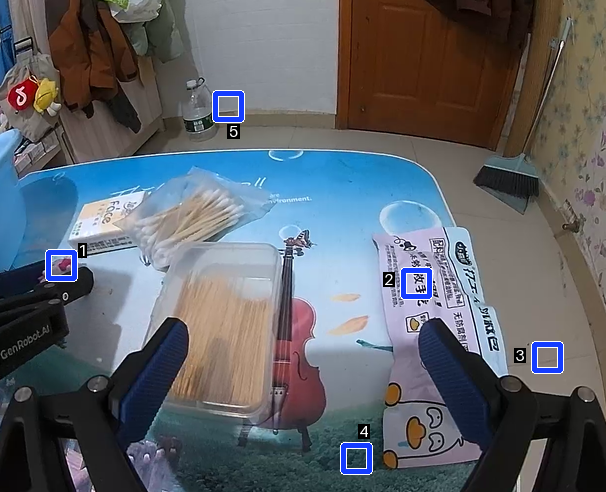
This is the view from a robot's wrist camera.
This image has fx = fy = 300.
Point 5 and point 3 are 175.9 centimetres apart.
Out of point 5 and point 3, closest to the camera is point 3.
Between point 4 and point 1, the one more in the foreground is point 4.
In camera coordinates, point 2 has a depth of 16.5 centimetres.
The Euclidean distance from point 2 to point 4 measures 10.1 centimetres.
